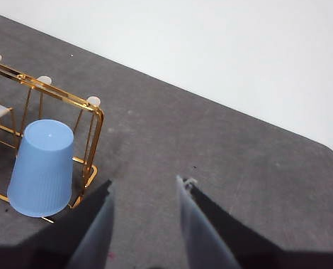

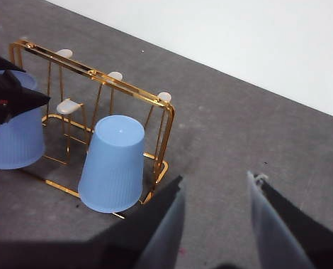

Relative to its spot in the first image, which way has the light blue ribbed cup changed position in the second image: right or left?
right
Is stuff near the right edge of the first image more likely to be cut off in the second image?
yes
